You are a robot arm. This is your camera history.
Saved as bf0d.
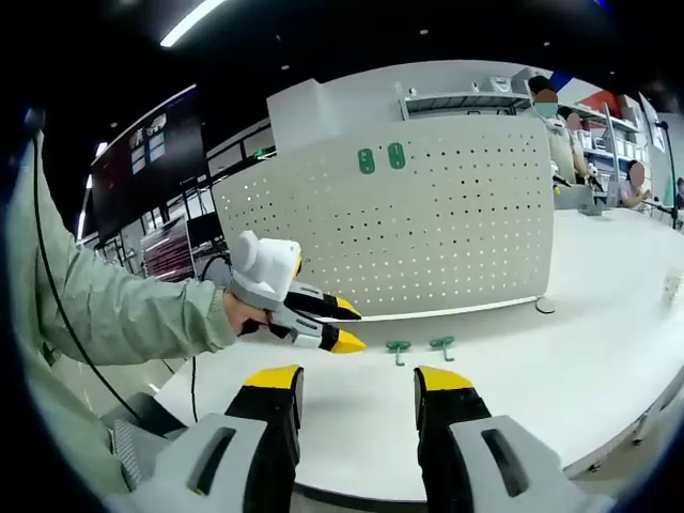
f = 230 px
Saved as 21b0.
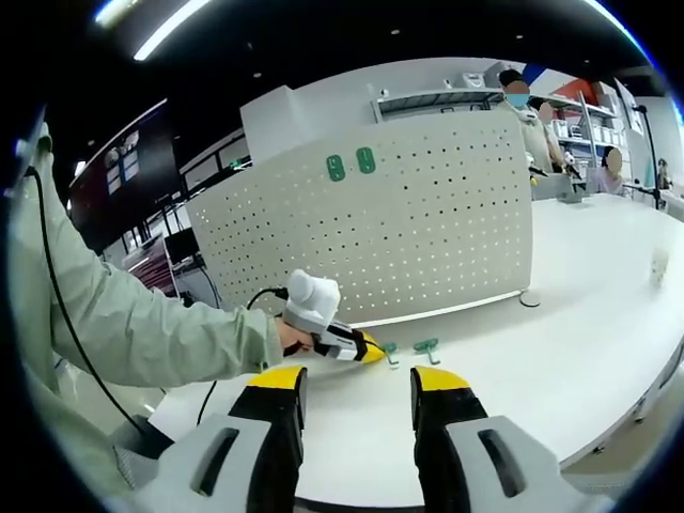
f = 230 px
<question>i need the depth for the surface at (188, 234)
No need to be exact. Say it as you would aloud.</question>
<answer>two hundred thirty-one centimetres</answer>
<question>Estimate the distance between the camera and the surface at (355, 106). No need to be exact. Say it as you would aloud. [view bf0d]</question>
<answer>two hundred thirty-eight centimetres</answer>
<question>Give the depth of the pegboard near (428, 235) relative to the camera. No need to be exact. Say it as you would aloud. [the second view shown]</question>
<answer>thirty-seven centimetres</answer>
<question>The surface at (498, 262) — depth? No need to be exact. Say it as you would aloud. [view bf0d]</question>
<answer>thirty-six centimetres</answer>
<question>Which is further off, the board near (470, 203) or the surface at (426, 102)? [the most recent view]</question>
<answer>the surface at (426, 102)</answer>
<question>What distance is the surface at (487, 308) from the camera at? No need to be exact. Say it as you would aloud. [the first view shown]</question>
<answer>forty centimetres</answer>
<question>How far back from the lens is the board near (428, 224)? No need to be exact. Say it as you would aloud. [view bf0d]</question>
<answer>thirty-seven centimetres</answer>
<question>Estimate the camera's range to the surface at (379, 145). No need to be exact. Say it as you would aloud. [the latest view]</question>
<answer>thirty-three centimetres</answer>
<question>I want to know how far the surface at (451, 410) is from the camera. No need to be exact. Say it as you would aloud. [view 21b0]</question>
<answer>six centimetres</answer>
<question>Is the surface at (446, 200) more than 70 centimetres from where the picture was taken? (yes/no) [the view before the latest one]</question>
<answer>no</answer>
